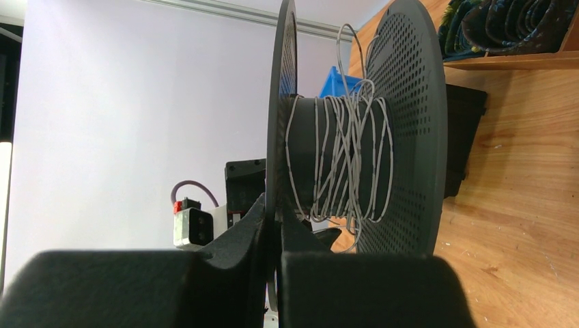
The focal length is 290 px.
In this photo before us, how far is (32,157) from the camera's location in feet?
2.805

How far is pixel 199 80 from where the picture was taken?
0.899 meters

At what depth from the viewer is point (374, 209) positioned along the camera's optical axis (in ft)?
0.523

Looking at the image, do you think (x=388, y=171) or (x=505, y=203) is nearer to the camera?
(x=388, y=171)

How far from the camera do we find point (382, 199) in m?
0.157

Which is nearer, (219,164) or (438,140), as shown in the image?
(438,140)

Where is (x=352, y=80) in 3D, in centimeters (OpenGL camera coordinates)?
(15.9, 19.6, -70.8)

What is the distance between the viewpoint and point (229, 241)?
8.6 centimetres

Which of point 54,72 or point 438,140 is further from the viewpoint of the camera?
point 54,72

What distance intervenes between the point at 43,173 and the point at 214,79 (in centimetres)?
57.6

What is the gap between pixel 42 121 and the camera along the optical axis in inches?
33.52

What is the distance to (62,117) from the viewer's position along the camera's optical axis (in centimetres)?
85.7

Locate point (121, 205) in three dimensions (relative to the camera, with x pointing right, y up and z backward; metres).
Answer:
(-0.506, -0.132, -0.896)

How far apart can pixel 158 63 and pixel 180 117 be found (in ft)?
0.564

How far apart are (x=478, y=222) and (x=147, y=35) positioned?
0.946 meters

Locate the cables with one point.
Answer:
(341, 157)

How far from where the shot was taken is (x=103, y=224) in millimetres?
892

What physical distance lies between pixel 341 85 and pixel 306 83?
9.71 inches
